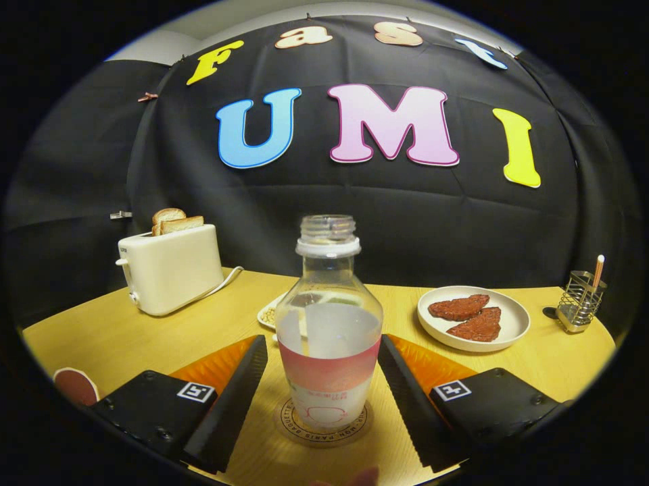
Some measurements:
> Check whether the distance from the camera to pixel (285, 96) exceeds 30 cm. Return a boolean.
True
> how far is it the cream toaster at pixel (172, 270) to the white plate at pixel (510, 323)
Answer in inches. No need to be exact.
24 in.
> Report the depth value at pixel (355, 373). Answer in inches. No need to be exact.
4 in.
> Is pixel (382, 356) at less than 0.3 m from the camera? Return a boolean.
True
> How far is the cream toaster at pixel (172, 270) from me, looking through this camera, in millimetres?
334 mm.
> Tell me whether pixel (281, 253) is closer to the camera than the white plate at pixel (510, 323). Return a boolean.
False
